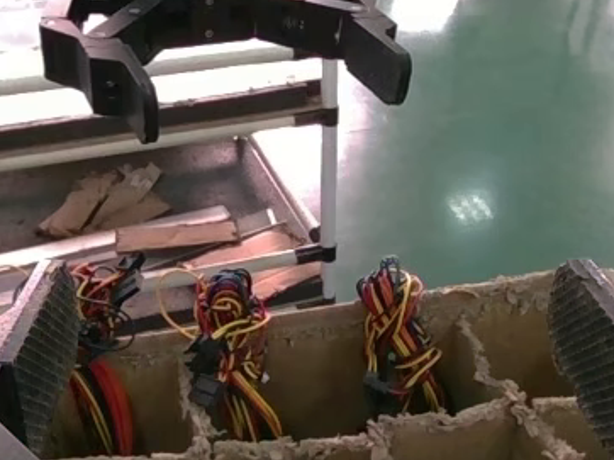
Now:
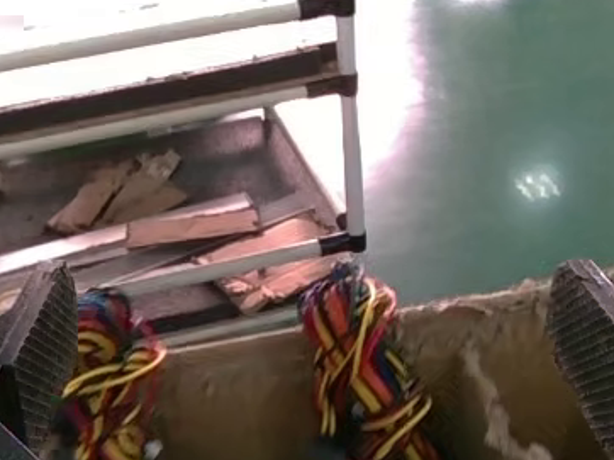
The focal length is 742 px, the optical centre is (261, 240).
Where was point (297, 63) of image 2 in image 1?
[287, 96]
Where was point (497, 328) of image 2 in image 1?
[481, 307]
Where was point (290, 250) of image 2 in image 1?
[269, 258]
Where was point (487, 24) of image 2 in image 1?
[431, 55]
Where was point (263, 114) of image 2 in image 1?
[236, 134]
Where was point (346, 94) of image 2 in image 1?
[328, 124]
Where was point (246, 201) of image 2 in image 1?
[224, 213]
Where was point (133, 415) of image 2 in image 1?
[249, 354]
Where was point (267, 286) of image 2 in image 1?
hidden
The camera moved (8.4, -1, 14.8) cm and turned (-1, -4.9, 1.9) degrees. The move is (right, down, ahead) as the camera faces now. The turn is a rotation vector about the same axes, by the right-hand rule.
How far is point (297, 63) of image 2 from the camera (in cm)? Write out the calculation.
Same point in image 1: (287, 96)
Lens distortion: small
Corrected for the turn = (287, 96) rotated by (1, 4.9, -1.9) degrees = (346, 80)
Disparity in x = 346 - 297 = 49 px
Pixels from centre = 346 - 261 = 85 px
Depth = (focal length * move right - pixels from centre * move ahead) / disparity = (742 * 8.4 - 85 * 14.8) / 49 = (6232.8 - 1258) / 49 = 4974.8 / 49 = 101.5 cm
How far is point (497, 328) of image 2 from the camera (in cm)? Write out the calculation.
Same point in image 1: (481, 307)
Lens distortion: small
Corrected for the turn = (481, 307) rotated by (1, 4.9, -1.9) degrees = (554, 287)
Disparity in x = 554 - 497 = 57 px
Pixels from centre = 554 - 261 = 293 px
Depth = (focal length * move right - pixels from centre * move ahead) / disparity = (742 * 8.4 - 293 * 14.8) / 57 = (6232.8 - 4336.4) / 57 = 1896.4 / 57 = 33.3 cm
